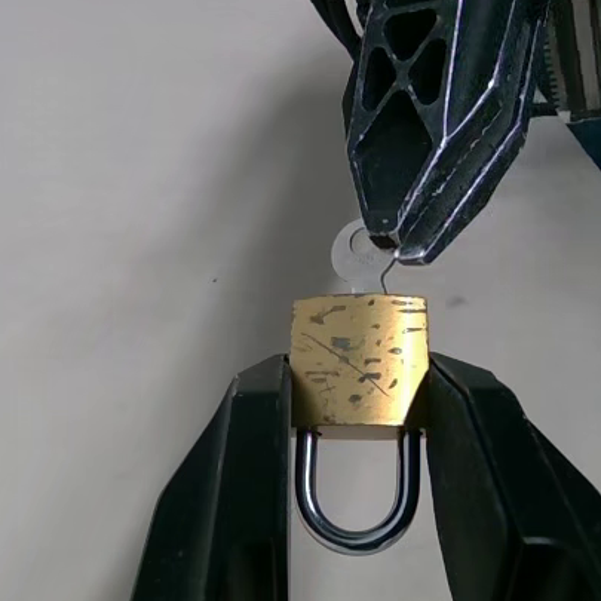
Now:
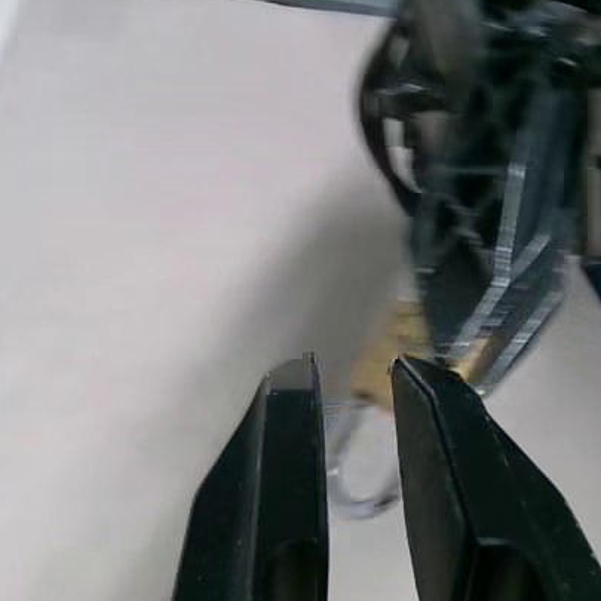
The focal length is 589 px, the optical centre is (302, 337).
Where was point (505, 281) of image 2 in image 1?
moved
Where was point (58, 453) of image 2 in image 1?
out of view
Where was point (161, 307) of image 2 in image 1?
[70, 216]
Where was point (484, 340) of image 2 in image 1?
moved
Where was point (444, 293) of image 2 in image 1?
moved
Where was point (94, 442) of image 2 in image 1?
out of view
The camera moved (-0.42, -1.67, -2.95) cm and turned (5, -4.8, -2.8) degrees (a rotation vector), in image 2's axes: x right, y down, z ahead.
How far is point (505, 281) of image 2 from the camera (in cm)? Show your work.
Same point in image 1: it moved, so can't triangulate
Depth by eye ≈ 10.1 cm
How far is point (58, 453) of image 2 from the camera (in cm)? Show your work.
Same point in image 1: out of view, so can't triangulate
Depth by eye ≈ 21.0 cm
